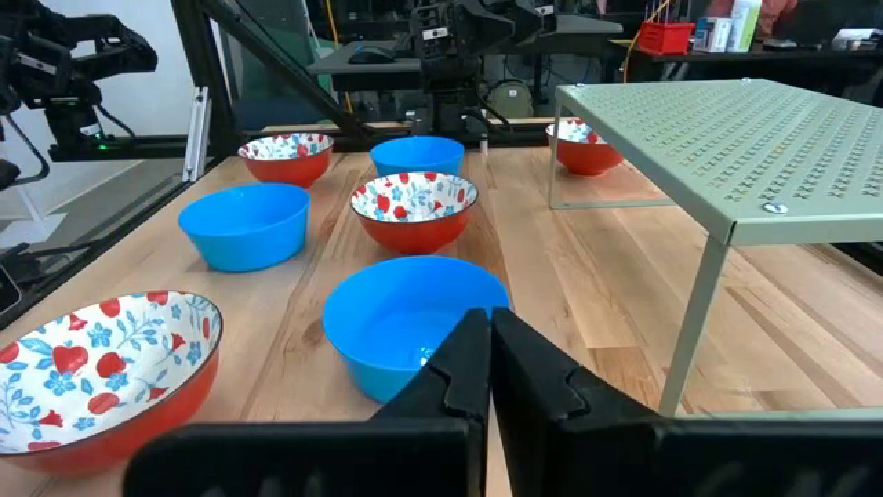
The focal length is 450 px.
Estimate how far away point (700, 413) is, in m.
0.267
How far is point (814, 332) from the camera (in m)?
0.326
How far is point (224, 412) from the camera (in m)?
0.276
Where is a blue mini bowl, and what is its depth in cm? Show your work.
Location: (409, 153)
Edge pixels: (371, 156), (462, 154)
Span in pixels = √((462 - 371)² + (156 - 154)²) = 91 px
True span ≈ 11.8 cm
Distance = focal length × true span / span in pixels = 450 × 11.8 / 91 = 58.4 cm
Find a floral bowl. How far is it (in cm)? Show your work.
Location: (295, 167)
Edge pixels: (237, 154), (328, 162)
Span in pixels = √((328 - 237)² + (162 - 154)²) = 91 px
True span ≈ 11.4 cm
Distance = focal length × true span / span in pixels = 450 × 11.4 / 91 = 56.4 cm
